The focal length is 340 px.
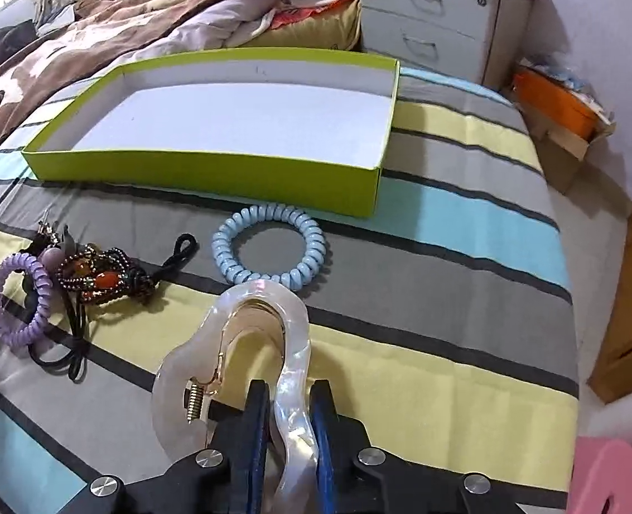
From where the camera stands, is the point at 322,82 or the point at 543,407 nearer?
the point at 543,407

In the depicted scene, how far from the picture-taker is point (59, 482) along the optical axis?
9.7 cm

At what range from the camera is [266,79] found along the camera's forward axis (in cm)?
27.6

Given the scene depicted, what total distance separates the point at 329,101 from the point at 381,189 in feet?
0.344

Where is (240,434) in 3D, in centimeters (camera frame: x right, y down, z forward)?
(-2.0, 4.8, 8.3)

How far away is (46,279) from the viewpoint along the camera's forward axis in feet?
0.451

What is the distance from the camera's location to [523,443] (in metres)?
0.109

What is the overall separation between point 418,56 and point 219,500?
1.040 m

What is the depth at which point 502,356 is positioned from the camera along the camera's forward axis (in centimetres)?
13.3

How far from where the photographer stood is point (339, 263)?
16.3cm

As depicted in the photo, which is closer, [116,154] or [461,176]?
[116,154]

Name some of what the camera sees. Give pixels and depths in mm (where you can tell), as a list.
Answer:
- lime-green shallow box [205, 168]: 174 mm
- pale blue coil tie [270, 246]

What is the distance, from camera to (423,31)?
75.6 centimetres

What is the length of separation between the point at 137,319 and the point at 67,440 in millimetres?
70

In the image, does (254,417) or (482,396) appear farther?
(482,396)

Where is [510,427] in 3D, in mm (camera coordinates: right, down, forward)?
(83, 67, 114)

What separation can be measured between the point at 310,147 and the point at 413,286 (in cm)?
11.4

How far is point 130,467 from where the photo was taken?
106 millimetres
